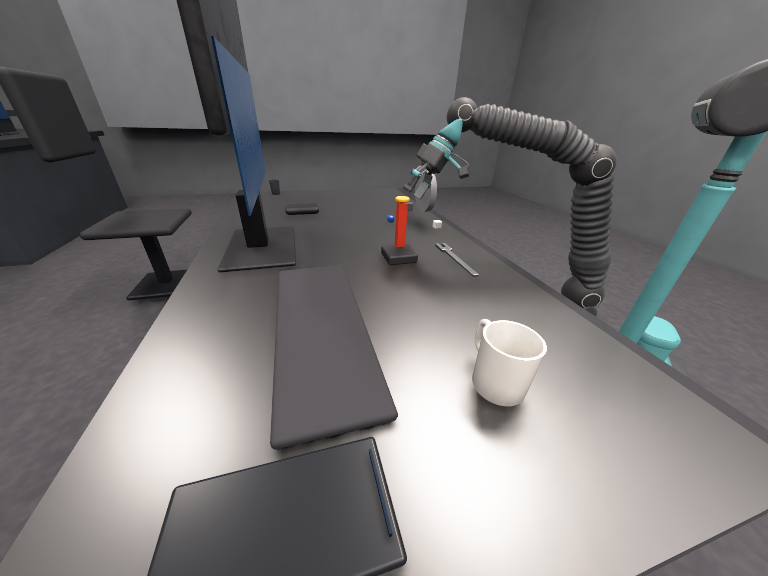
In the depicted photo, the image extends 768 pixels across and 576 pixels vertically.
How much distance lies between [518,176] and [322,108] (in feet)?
11.14

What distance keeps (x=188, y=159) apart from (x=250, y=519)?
202.76 inches

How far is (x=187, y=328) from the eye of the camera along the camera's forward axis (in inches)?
22.12

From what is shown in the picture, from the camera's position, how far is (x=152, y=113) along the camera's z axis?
139.35 inches

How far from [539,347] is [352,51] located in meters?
4.69

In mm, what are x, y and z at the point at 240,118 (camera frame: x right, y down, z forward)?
(-312, -369, 624)

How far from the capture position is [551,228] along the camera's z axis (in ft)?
11.63

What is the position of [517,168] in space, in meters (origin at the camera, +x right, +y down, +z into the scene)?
(2.324, -2.080, 5.000)

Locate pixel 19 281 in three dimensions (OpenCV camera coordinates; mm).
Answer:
(-2636, -47, 2077)

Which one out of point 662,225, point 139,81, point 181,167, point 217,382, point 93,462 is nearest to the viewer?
point 93,462

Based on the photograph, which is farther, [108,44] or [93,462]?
[108,44]

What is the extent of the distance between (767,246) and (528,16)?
4.44 meters

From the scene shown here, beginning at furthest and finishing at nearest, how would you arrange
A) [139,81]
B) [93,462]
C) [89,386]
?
[139,81], [89,386], [93,462]

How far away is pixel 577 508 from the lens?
1.051 feet

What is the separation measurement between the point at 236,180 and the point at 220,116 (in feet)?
15.29

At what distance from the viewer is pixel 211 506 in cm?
30.0

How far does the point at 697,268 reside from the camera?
8.751ft

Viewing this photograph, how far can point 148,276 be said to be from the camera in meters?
2.08

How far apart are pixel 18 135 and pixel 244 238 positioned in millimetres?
3291

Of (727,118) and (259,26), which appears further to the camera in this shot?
(259,26)

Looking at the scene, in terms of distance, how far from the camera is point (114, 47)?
10.441ft

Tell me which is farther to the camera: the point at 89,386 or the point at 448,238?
the point at 89,386

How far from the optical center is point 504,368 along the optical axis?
0.39 m
